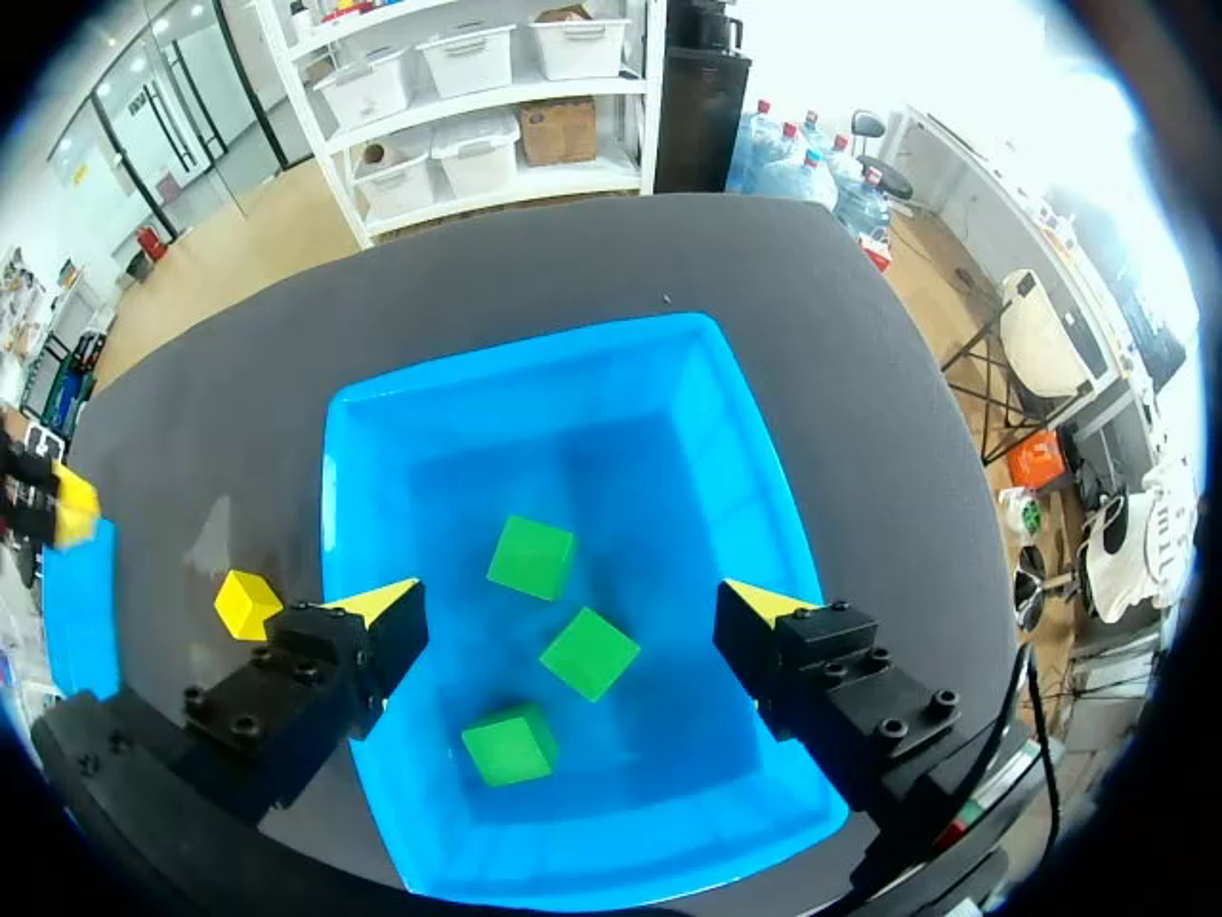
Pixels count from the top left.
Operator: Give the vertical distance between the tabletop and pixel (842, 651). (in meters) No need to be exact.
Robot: 0.12 m
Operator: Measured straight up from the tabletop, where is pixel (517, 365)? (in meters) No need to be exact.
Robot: 0.07 m
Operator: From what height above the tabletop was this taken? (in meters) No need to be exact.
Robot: 0.20 m
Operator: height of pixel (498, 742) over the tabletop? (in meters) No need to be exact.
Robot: 0.04 m
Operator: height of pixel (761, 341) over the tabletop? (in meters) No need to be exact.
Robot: 0.00 m
